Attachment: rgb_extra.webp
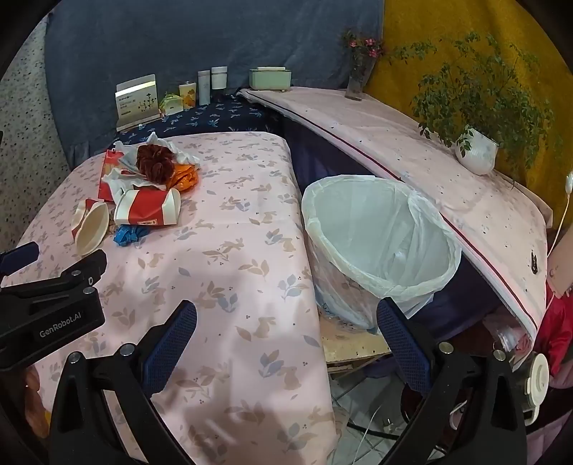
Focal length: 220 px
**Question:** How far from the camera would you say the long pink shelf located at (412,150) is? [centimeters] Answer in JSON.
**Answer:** {"answer_cm": 51}

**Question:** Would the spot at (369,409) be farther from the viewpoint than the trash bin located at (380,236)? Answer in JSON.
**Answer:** {"answer": true}

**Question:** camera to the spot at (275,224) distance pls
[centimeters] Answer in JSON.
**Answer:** {"answer_cm": 30}

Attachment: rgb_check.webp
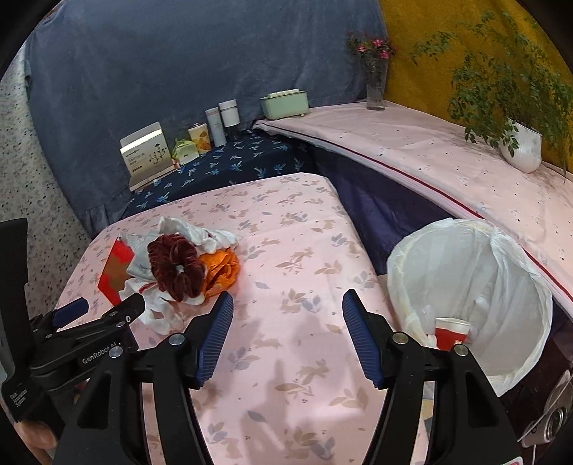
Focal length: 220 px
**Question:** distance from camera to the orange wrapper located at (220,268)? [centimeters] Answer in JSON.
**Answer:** {"answer_cm": 27}

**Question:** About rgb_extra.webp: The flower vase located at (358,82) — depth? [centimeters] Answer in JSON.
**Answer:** {"answer_cm": 94}

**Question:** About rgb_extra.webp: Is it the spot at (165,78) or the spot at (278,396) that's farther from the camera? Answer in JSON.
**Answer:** {"answer": "spot at (165,78)"}

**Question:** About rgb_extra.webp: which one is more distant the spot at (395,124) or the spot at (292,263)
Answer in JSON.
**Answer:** {"answer": "spot at (395,124)"}

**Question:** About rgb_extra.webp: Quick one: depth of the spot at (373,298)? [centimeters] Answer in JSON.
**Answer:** {"answer_cm": 26}

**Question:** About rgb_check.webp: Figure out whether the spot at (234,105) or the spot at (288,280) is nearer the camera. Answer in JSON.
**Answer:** {"answer": "spot at (288,280)"}

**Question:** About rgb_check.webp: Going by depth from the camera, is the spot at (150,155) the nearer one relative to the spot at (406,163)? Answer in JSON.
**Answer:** {"answer": false}

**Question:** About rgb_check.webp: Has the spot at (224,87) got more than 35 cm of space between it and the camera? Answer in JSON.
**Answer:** {"answer": true}

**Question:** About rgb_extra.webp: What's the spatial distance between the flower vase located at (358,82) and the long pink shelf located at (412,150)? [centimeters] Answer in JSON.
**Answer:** {"answer_cm": 74}

